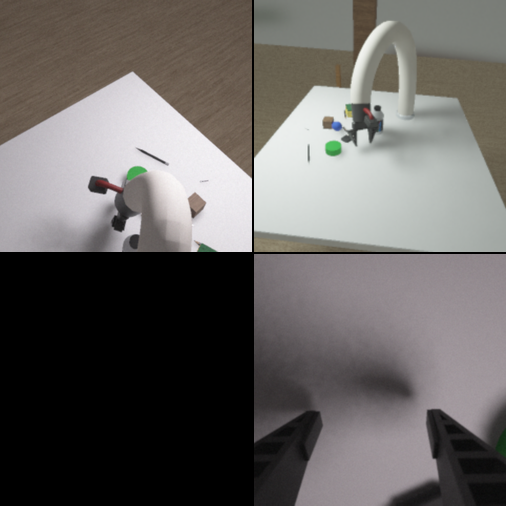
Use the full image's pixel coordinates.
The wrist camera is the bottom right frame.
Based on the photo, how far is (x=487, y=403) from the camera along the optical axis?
0.137 meters

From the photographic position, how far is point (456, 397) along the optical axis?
0.135 metres

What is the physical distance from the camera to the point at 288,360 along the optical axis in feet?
0.415

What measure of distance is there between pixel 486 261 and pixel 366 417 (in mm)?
110

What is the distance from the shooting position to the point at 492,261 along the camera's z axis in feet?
0.404

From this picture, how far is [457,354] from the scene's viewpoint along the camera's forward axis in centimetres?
13.1

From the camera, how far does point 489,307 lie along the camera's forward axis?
12.7 cm

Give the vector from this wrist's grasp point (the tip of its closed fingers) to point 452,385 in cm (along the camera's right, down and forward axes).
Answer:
(4.6, -1.6, 1.4)

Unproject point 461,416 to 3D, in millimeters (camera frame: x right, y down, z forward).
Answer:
(50, 22, 138)

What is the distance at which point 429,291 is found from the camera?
0.124 metres

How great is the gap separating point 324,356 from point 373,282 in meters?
0.048

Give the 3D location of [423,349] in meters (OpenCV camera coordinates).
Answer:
(0.025, -0.017, 0.129)

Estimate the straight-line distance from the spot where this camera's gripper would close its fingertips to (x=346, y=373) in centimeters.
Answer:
2.9

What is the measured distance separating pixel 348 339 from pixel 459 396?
7.3cm

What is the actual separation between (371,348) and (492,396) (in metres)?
0.080

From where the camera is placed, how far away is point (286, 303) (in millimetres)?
122

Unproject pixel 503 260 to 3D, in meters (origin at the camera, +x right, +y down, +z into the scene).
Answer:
(0.069, -0.067, 0.123)

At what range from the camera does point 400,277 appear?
122 mm

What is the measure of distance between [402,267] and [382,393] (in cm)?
6.9

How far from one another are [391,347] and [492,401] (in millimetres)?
71
